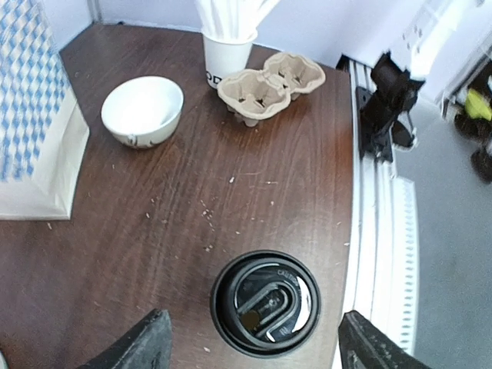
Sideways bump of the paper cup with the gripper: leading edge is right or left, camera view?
left
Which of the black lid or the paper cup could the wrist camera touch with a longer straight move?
the paper cup
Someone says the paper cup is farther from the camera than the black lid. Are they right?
yes
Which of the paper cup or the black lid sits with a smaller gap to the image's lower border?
the black lid
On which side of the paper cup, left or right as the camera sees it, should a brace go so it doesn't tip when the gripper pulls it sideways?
right
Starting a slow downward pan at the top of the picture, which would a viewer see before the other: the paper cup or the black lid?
the paper cup
